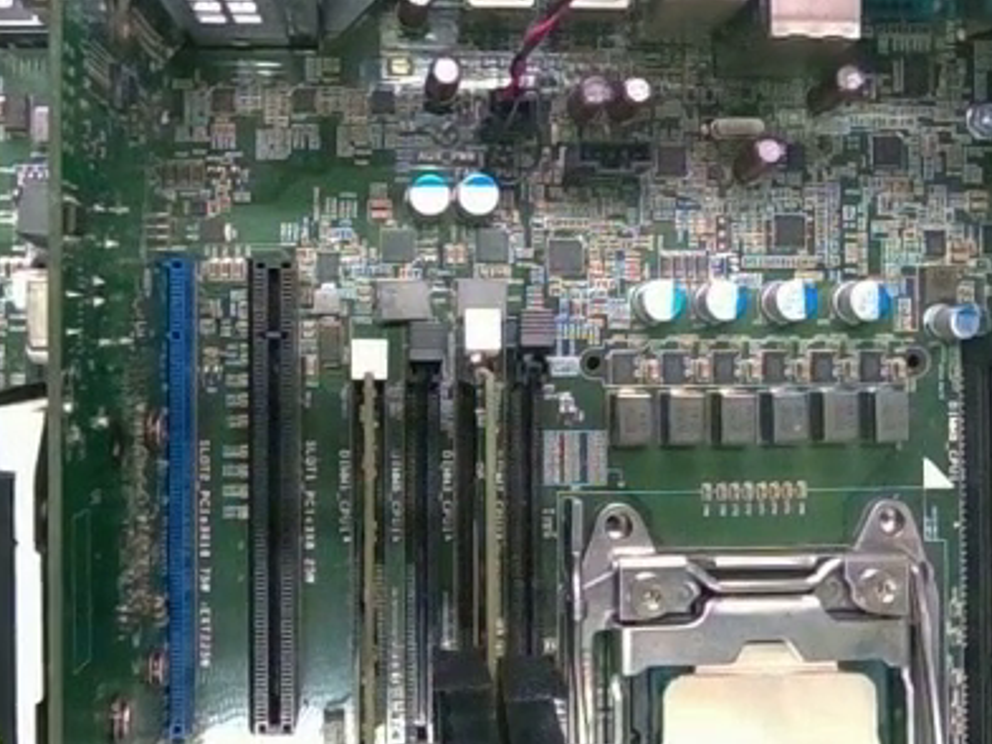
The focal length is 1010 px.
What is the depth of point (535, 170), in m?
0.201
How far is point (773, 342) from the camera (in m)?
0.203
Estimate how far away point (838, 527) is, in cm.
20.2
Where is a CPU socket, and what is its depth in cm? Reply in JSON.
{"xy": [760, 714], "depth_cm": 19.3}
